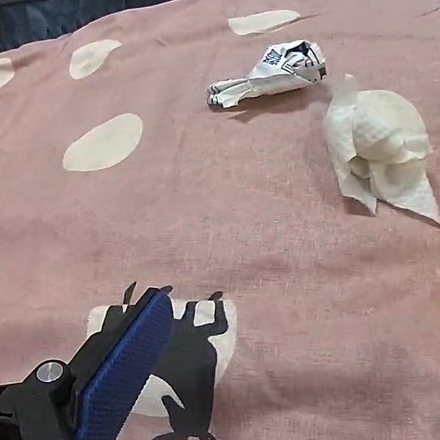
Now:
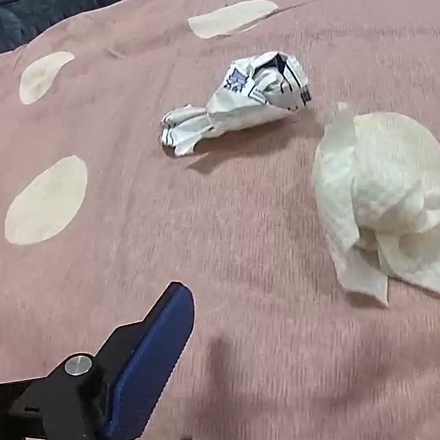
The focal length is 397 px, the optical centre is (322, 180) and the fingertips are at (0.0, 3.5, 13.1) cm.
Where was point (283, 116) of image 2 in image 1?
[305, 85]
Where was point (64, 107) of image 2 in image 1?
[115, 81]
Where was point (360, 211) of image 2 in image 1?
[357, 139]
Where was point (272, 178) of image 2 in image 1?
[294, 127]
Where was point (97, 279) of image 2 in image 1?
[153, 190]
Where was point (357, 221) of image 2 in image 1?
[355, 145]
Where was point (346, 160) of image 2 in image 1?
[349, 109]
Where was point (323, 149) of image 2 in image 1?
[333, 104]
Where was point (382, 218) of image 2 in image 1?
[373, 147]
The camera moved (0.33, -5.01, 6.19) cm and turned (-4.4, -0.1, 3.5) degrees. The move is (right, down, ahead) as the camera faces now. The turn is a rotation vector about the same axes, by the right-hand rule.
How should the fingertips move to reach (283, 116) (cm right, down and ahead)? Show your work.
In image 1: (305, 85)
Lens distortion: small
With the camera's turn undone = (305, 85) rotated by (4.4, 0.1, -3.5) degrees = (298, 53)
Disparity in y = 53 - 116 = -63 px
Pixels from centre = 53 - 180 = -127 px
Depth = (focal length × move down - pixels from centre × move ahead) / disparity = (397 × (-5.01) - (-127) × 6.19) / (-63) = (-1988.97 - (-786.13)) / (-63) = -1202.84 / (-63) = 19.1 cm
Right of the camera = (x - centre x) × depth / focal length = (283 - 322) × 19.1 / 397 = -1.9 cm
Down from the camera = (y - centre y) × depth / focal length = (116 - 180) × 19.1 / 397 = -3.1 cm
Offset = (right, down, depth) - fingertips = (-1.9, -3.1, 19.1) - (0.0, 3.5, 13.1) = (-1.9, -6.6, 6.0) cm
Is that point where the fingertips would close? no
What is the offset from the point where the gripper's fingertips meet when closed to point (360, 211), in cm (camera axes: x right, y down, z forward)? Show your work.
In image 1: (357, 139)
Lens distortion: small
With the camera's turn undone = (357, 139) rotated by (4.4, 0.1, -3.5) degrees = (355, 106)
Disparity in y = 106 - 211 = -105 px
Pixels from centre = 106 - 180 = -74 px
Depth = (focal length × move down - pixels from centre × move ahead) / disparity = (397 × (-5.01) - (-74) × 6.19) / (-105) = (-1988.97 - (-458.06)) / (-105) = -1530.91 / (-105) = 14.6 cm
Right of the camera = (x - centre x) × depth / focal length = (360 - 322) × 14.6 / 397 = 1.4 cm
Down from the camera = (y - centre y) × depth / focal length = (211 - 180) × 14.6 / 397 = 1.1 cm
Offset = (right, down, depth) - fingertips = (1.4, 1.1, 14.6) - (0.0, 3.5, 13.1) = (1.4, -2.4, 1.5) cm
Is that point where the fingertips would close? no
